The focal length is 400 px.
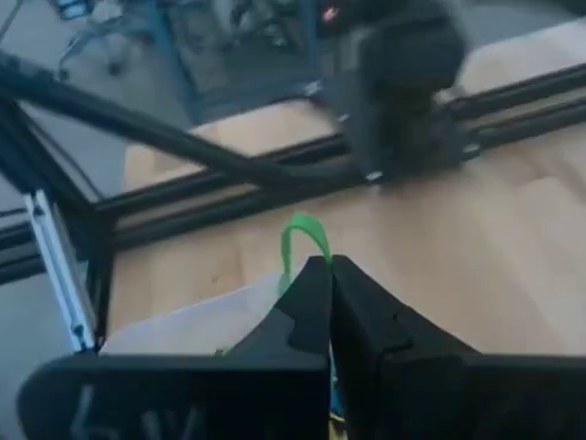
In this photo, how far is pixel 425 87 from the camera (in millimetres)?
366

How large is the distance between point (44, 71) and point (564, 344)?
439 mm

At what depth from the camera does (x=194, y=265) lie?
402mm

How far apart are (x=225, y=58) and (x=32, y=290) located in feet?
6.249

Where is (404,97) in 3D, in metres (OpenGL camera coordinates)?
(0.108, 0.119, -0.385)

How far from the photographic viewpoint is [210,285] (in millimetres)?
385

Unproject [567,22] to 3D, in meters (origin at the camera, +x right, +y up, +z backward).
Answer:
(0.389, 0.280, -0.569)

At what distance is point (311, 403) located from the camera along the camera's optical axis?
3.4 cm

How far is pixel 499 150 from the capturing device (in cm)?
44.1

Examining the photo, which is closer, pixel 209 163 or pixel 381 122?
pixel 209 163

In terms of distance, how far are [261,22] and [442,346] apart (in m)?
2.361

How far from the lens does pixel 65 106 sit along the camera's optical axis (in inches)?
11.52

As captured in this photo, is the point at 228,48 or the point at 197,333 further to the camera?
the point at 228,48

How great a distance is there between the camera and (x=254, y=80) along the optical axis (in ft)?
6.206

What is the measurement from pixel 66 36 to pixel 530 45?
275.6cm

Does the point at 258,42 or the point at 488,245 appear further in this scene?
the point at 258,42

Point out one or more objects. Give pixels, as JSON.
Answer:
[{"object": "green rubber band", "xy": [300, 238]}]

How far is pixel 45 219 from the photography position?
352mm
